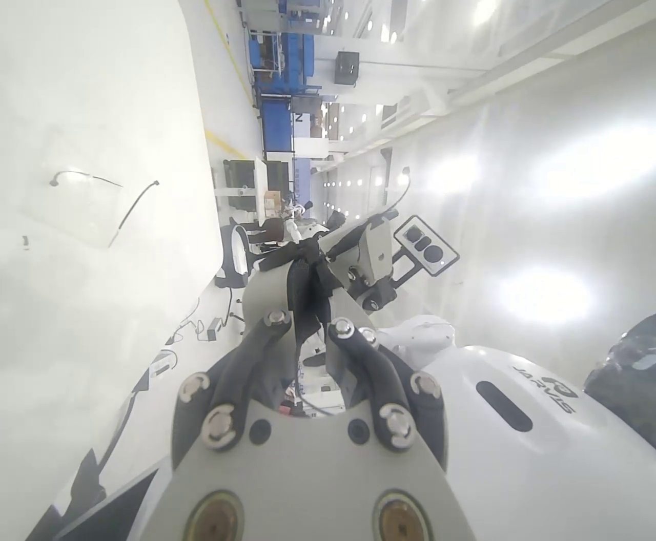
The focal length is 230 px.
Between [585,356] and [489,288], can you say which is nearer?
[585,356]

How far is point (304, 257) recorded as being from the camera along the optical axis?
5.12 inches

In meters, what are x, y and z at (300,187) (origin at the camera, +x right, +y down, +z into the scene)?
(-0.408, -2.138, 6.023)

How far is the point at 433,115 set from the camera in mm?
4787

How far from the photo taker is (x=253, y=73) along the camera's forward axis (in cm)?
445.5

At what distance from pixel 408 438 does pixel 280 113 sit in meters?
6.16

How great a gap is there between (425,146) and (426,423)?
6.29m

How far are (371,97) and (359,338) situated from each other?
6.24 meters

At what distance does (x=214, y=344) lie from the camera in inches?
92.88

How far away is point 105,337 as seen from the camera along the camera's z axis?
26.1 cm

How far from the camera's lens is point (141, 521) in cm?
24.5

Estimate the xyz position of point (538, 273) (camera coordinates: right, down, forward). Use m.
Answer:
(3.290, 0.075, 3.374)

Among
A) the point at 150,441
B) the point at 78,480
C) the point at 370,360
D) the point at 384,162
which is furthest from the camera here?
the point at 384,162

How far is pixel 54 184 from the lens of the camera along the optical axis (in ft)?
0.69

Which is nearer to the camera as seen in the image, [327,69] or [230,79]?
[230,79]

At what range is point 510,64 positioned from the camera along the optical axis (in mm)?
3483

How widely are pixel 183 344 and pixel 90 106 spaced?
182.8 centimetres

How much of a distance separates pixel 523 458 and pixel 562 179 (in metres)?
4.47

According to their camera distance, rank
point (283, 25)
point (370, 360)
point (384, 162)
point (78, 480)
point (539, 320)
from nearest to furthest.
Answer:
point (370, 360) < point (78, 480) < point (539, 320) < point (283, 25) < point (384, 162)

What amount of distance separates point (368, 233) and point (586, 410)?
1.186 ft

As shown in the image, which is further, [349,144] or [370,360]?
[349,144]

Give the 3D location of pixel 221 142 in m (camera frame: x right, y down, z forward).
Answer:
(-1.166, -1.564, 2.825)

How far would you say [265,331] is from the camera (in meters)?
0.09
